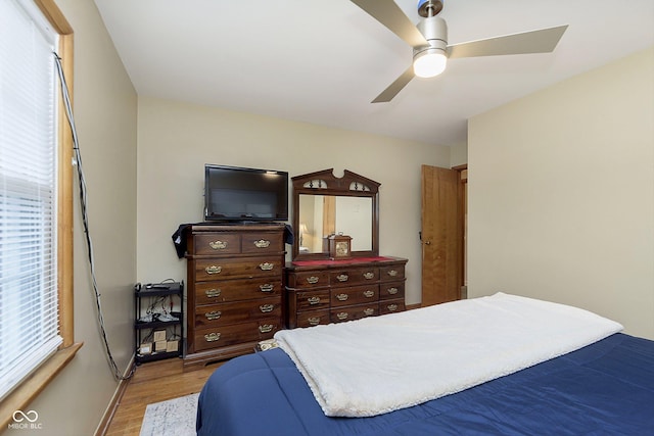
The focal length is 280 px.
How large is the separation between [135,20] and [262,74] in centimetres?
89

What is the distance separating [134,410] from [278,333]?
1.42m

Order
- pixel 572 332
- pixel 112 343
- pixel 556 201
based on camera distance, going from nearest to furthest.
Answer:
pixel 572 332 → pixel 112 343 → pixel 556 201

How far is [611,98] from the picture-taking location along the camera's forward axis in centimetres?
220

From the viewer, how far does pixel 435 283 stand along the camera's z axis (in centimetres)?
409

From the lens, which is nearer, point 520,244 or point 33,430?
point 33,430

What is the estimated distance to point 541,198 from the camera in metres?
2.66

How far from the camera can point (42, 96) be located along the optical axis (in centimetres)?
109

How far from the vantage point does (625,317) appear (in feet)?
6.92

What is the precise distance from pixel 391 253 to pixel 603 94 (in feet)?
8.80

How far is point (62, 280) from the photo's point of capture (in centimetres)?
117

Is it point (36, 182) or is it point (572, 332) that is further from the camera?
point (572, 332)

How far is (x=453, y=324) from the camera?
61.0 inches

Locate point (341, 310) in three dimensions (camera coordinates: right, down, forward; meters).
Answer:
(0.16, 1.03, 3.06)

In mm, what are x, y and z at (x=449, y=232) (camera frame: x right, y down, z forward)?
(1865, 219, 4234)

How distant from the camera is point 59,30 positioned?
1.17 m

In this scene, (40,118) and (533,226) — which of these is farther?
(533,226)

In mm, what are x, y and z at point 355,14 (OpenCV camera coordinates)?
(170, -1229, 1676)

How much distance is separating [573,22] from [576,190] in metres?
1.34

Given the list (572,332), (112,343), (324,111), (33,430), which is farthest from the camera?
(324,111)

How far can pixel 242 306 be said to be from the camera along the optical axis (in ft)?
8.40

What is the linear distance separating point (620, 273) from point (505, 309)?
4.02 ft

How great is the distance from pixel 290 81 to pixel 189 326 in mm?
2352
